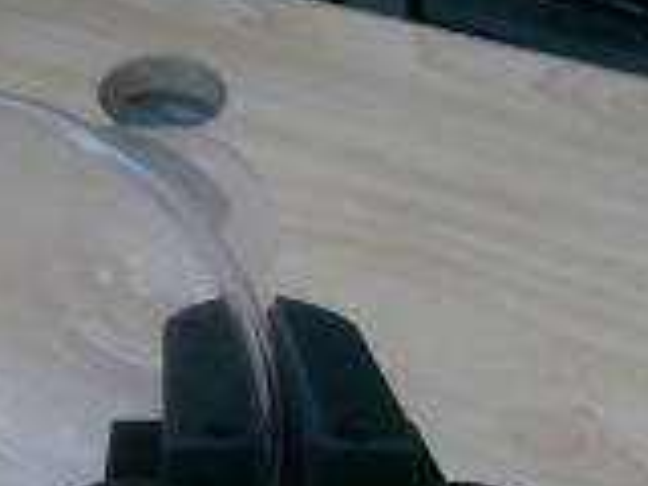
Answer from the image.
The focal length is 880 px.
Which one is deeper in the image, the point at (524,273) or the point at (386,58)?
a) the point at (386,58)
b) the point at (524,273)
a
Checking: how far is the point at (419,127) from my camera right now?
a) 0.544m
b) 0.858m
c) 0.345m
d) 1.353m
c
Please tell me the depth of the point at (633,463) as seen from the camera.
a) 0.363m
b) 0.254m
b
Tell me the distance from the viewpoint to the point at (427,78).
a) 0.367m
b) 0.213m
a
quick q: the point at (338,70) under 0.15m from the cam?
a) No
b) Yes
a
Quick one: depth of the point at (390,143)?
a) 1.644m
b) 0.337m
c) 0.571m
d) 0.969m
b
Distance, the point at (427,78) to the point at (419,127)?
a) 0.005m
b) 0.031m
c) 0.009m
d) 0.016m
b
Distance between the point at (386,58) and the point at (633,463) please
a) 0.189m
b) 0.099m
a
